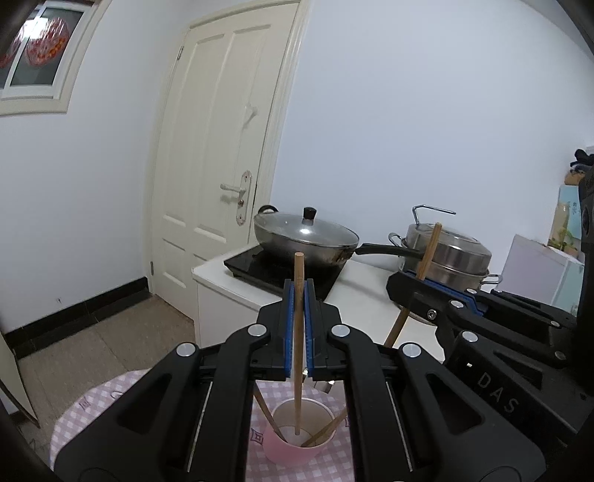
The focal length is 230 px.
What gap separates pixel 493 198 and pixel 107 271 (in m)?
2.170

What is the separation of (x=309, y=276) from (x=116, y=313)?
1.469m

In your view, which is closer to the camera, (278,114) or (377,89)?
(377,89)

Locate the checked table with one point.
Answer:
(93, 412)

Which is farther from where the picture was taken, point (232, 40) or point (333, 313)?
point (232, 40)

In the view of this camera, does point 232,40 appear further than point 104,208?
No

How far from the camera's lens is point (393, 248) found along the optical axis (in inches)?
19.40

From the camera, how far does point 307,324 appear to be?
0.085 meters

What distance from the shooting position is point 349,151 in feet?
2.773

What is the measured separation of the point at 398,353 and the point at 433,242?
0.071 metres

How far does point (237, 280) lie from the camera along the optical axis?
579mm

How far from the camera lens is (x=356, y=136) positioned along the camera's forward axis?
0.824 metres

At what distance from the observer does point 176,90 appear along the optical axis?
1.104m

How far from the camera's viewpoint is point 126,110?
0.976 metres

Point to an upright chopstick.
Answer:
[298, 334]

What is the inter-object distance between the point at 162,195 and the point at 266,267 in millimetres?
1071

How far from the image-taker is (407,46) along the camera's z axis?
25.87 inches

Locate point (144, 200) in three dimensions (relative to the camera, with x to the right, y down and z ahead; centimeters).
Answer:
(-106.6, -19.6, 132.1)

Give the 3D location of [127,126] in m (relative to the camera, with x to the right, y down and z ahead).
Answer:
(-1.073, -0.639, 1.028)
